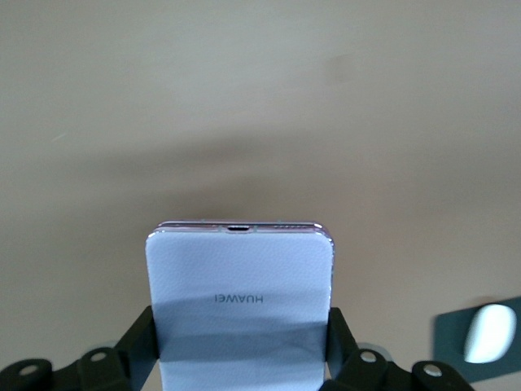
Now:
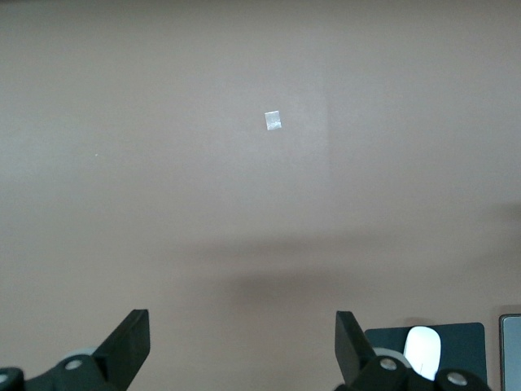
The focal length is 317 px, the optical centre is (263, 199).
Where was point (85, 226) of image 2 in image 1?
[62, 250]
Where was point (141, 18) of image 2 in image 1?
out of view
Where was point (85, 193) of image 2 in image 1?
[51, 202]
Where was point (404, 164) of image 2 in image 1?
[500, 123]
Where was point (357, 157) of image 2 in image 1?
[447, 118]
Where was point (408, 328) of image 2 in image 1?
[476, 309]
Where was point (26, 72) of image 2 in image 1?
out of view
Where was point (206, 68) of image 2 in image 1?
out of view
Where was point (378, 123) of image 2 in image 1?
[478, 69]
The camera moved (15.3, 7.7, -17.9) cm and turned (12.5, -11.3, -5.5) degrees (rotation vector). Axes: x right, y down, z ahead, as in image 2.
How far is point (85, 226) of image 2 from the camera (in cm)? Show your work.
Match in image 1: (62, 250)
Lens distortion: small
With the camera's turn undone = (62, 250) rotated by (-12.5, 11.3, 5.5) degrees = (126, 300)
Shift in y = 300 − 226 = 74 px
Pixels from centre = 300 − 199 = 101 px
Depth = (focal length × move down − pixels from centre × move ahead) / shift = (317 × 7.7 − 101 × (-17.9)) / 74 = (2440.9 − (-1807.9)) / 74 = 4248.8 / 74 = 57.4 cm
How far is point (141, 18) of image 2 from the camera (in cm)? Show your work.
Match in image 1: out of view, so can't triangulate
Estimated depth ≈ 53.7 cm
